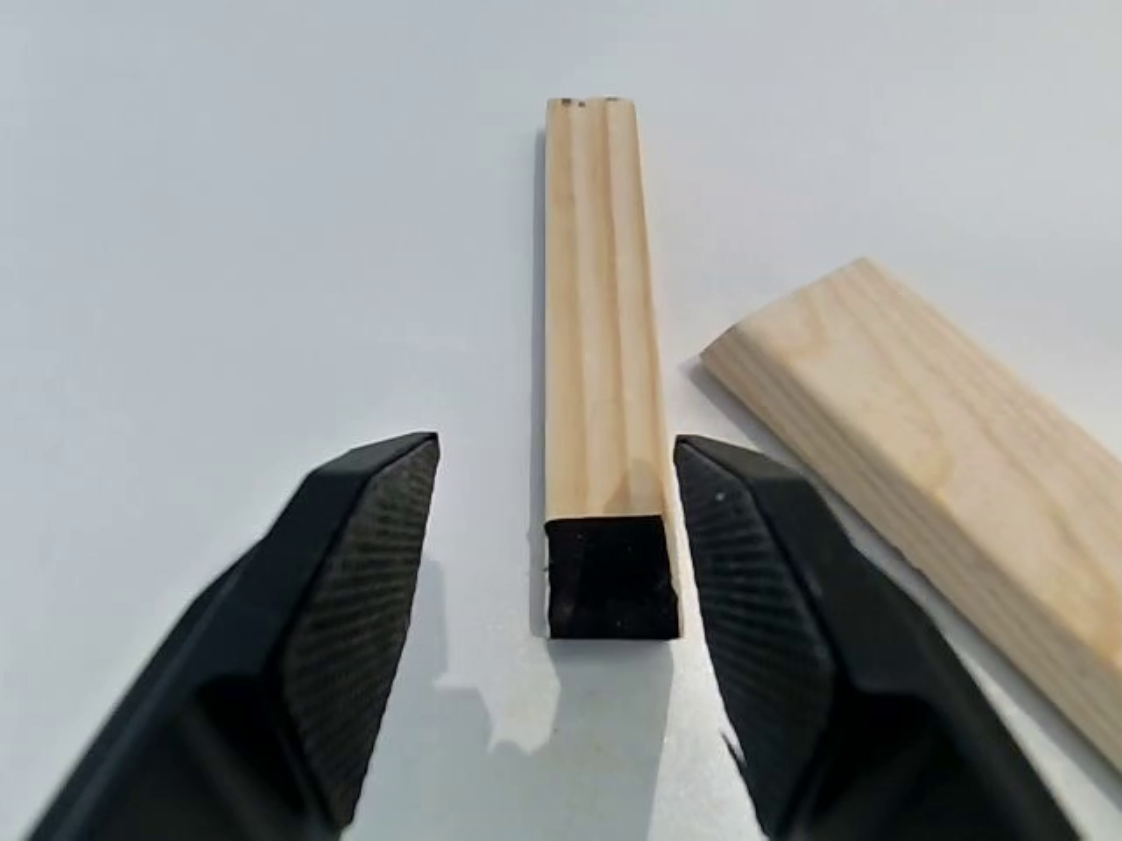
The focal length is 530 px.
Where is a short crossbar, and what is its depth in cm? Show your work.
Position in the image: (602, 377)
Edges: (544, 370), (658, 367)
Size in pixels = sqrt((658 - 544)^2 + (370 - 367)^2) = 114 px
Real size ≈ 2.8 cm
Depth = focal length * real size / size in pixels = 530 * 2.8 / 114 = 13.0 cm
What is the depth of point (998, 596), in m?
0.106
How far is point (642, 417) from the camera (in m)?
0.124
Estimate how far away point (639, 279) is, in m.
0.140
